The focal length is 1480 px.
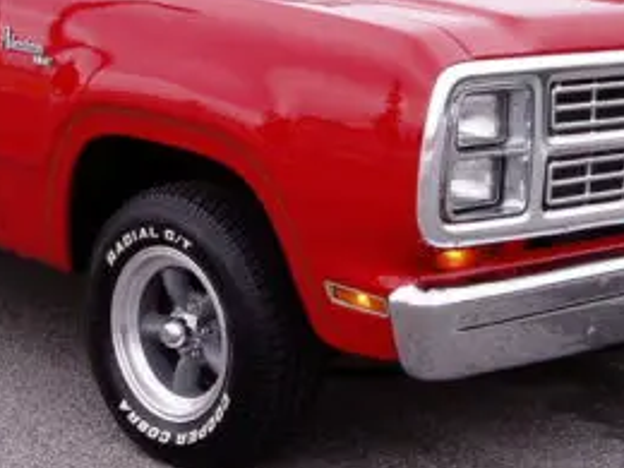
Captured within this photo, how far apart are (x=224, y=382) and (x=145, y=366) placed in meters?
0.39

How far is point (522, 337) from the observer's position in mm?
3461

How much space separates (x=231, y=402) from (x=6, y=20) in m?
1.31

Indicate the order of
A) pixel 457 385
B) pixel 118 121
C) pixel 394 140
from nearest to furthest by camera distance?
1. pixel 394 140
2. pixel 118 121
3. pixel 457 385

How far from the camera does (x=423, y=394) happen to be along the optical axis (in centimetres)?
462

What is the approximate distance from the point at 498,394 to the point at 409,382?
0.29 meters

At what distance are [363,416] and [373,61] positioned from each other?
1.45 metres

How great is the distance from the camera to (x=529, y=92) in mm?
3379

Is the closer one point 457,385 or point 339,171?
point 339,171

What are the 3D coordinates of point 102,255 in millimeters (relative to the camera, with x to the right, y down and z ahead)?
(-575, 59, 4054)

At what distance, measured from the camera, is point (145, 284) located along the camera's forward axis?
13.3ft

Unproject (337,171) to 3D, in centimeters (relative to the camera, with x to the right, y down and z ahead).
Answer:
(6, -14, 335)

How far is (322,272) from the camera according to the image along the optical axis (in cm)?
348

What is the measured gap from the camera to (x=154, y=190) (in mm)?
3911

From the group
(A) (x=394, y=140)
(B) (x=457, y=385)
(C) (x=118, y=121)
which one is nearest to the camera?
(A) (x=394, y=140)

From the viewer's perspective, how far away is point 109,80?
12.6ft

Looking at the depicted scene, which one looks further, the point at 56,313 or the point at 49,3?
the point at 56,313

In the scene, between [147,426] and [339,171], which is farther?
[147,426]

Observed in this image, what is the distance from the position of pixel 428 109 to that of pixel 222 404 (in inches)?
40.4

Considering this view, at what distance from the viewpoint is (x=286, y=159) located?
3443mm

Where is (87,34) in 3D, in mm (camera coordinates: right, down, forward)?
(-599, -531, 3922)

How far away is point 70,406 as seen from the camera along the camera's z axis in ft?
14.5

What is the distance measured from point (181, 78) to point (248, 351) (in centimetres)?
69
